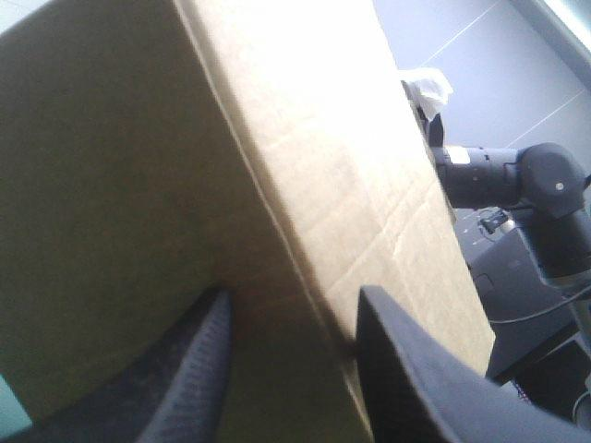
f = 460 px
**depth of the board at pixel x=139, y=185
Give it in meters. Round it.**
0.11 meters

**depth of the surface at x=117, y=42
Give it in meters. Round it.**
0.11 meters

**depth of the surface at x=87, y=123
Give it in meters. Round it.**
0.11 meters

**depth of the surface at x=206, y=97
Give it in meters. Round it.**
0.10 meters

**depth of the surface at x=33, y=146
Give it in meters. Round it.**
0.12 meters

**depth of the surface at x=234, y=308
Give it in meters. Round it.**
0.12 meters

